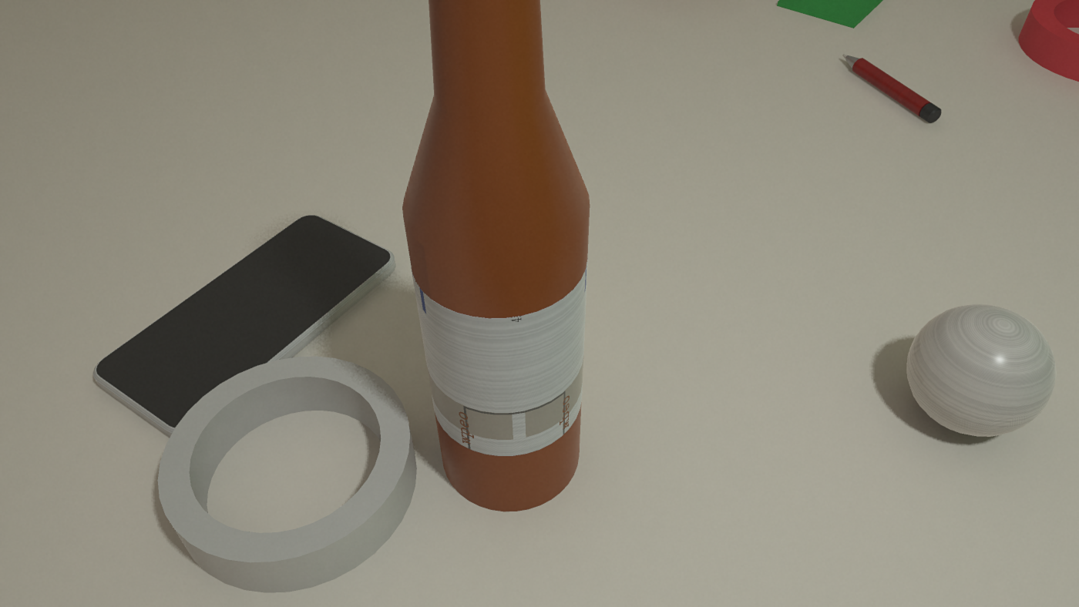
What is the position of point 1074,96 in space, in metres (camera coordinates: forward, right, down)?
(0.564, 0.365, -0.141)

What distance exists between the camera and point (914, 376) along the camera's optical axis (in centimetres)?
35.5

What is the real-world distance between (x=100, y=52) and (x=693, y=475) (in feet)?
1.784

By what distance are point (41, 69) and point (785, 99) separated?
1.751 ft

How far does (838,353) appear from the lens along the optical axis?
40.2 centimetres

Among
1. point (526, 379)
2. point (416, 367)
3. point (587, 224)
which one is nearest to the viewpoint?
point (587, 224)

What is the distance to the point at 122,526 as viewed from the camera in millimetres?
339

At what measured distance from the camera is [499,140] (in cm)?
22.9

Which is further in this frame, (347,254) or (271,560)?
(347,254)

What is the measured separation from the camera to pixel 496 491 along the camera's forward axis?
0.331 meters

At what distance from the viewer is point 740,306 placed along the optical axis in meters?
0.425

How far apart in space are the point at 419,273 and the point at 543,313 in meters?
0.042

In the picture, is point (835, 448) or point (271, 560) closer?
point (271, 560)

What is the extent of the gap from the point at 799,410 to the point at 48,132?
0.499 m

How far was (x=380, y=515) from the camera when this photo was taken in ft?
1.048

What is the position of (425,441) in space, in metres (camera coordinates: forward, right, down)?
(0.367, -0.051, 0.061)

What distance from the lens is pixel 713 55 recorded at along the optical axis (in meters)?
0.609
